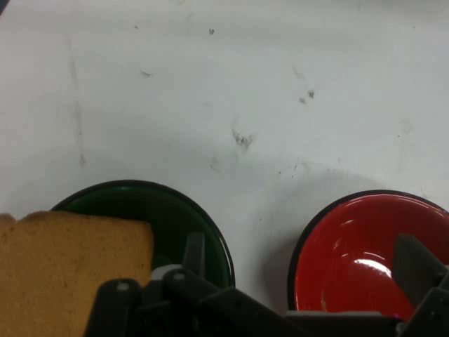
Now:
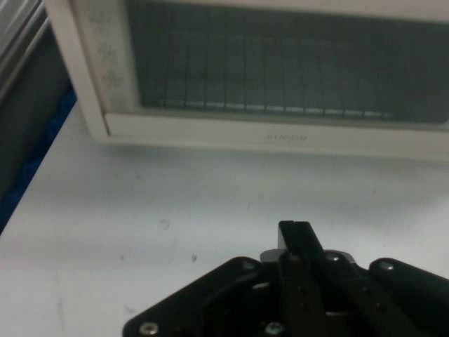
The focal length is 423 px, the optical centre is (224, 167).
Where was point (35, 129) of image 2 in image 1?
out of view
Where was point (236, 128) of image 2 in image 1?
out of view
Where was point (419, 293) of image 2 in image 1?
out of view
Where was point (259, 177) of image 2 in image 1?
out of view
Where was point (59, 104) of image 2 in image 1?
out of view
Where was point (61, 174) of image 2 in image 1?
out of view
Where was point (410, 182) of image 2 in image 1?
out of view
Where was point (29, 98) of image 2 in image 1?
out of view
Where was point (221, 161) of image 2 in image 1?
out of view
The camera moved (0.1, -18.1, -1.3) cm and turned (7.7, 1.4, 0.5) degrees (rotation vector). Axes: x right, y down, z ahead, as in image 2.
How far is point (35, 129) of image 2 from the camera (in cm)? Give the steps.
Match in image 1: out of view, so can't triangulate
Depth ~ 76.7 cm
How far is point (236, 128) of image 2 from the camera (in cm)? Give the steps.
Match in image 1: out of view, so can't triangulate
Depth ~ 45.0 cm
